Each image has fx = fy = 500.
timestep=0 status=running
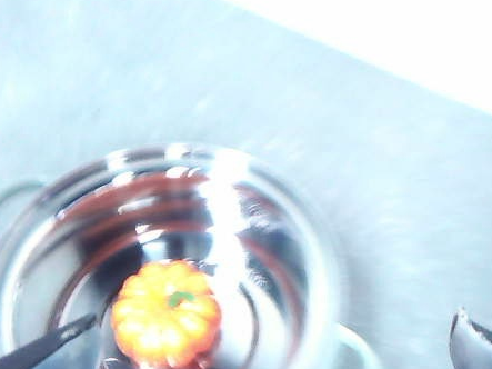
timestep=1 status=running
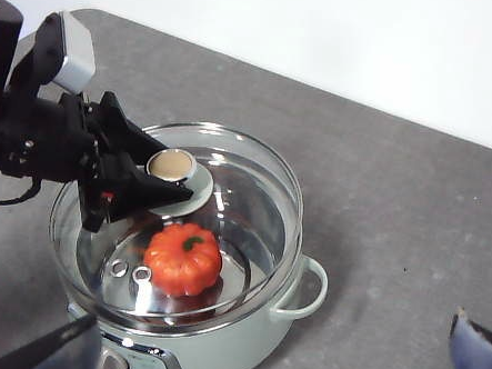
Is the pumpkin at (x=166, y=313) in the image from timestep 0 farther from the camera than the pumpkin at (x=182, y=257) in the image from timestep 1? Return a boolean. false
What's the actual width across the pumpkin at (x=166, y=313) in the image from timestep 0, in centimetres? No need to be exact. approx. 8 centimeters
